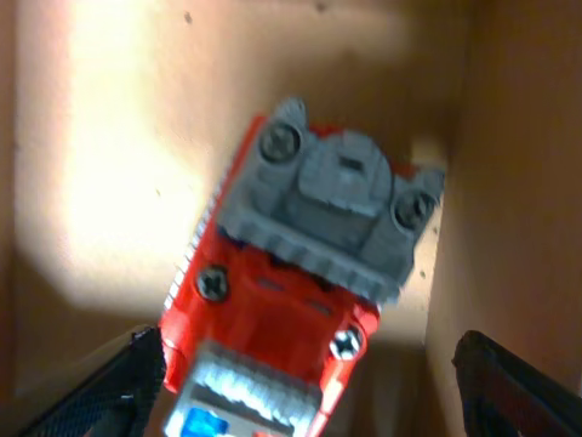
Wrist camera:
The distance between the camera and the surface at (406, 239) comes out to eleven centimetres.
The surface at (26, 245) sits seventeen centimetres from the camera.
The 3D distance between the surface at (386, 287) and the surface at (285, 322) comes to three centimetres.
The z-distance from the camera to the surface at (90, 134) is sixteen centimetres.
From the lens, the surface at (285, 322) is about ten centimetres away.
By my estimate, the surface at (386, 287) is eleven centimetres from the camera.
